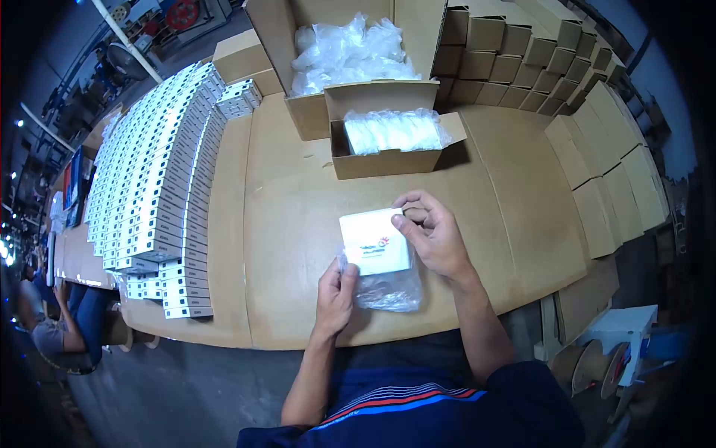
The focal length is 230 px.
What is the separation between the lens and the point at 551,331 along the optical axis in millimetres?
901

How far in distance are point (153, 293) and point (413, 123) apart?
694mm

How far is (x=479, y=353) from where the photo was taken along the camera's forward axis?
29.9 centimetres

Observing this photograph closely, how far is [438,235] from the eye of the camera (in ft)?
0.905

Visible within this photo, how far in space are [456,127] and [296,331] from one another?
51.7cm

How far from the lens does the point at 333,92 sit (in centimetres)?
36.1

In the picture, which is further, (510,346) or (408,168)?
(408,168)

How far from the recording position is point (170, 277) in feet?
1.239

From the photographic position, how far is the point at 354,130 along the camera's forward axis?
421 millimetres

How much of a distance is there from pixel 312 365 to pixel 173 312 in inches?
12.78

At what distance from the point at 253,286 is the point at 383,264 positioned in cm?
30.7

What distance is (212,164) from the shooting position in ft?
1.733

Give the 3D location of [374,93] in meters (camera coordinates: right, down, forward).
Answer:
(0.041, -0.242, 0.377)

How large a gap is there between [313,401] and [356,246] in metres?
0.288

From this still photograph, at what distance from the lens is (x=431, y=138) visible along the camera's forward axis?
39.8 cm

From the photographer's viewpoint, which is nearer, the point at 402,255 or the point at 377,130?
the point at 402,255

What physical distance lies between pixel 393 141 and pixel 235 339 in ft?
1.743

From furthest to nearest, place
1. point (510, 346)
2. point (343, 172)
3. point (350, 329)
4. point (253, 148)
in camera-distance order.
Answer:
point (253, 148), point (343, 172), point (350, 329), point (510, 346)

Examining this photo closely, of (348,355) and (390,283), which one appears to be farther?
(348,355)

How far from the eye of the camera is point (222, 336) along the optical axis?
41.5 cm

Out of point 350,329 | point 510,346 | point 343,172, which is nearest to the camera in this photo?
point 510,346

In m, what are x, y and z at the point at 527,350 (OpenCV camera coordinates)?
(1.154, 0.834, 1.015)

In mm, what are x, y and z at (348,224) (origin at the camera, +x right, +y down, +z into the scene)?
(-5, 1, 319)
